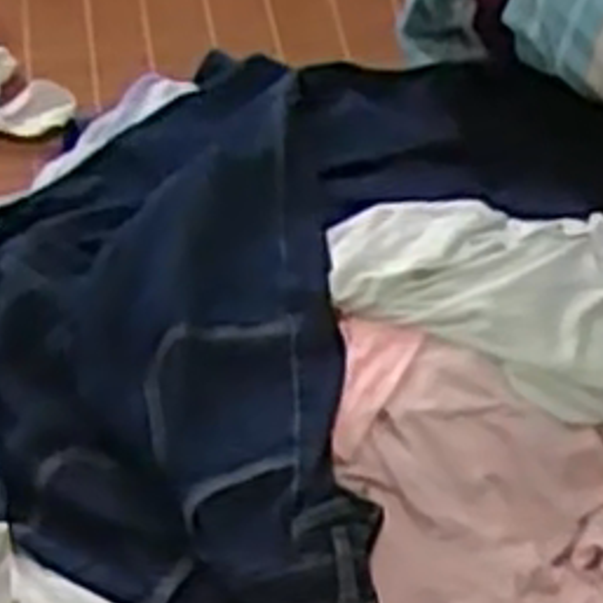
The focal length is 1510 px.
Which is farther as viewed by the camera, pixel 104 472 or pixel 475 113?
pixel 475 113

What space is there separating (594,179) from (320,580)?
431 millimetres

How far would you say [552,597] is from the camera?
108.2cm

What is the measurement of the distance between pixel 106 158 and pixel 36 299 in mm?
190

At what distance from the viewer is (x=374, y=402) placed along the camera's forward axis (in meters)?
1.10

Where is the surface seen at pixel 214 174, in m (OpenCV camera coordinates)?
(-0.074, -0.107, 1.291)

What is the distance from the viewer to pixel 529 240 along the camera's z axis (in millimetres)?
1180

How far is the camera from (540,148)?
50.20 inches

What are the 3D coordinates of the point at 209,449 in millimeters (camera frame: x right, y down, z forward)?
(-70, 114, 1159)

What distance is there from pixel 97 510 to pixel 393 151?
0.40 m

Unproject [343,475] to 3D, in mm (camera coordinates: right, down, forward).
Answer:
(30, 124, 1075)

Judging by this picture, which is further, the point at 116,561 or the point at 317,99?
the point at 317,99

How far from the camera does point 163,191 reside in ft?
4.16

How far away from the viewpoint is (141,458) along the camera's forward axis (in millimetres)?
1185

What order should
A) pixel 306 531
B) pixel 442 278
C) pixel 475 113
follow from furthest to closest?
pixel 475 113, pixel 442 278, pixel 306 531

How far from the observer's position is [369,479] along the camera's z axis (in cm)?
107.6

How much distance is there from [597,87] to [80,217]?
42.9 centimetres

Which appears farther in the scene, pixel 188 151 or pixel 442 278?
pixel 188 151

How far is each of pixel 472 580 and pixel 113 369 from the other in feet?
1.08

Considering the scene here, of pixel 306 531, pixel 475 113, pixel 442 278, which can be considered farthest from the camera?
pixel 475 113

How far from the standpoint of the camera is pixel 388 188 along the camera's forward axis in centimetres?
121.9

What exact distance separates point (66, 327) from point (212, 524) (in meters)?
0.23

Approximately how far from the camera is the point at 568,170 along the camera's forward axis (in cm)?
126.2
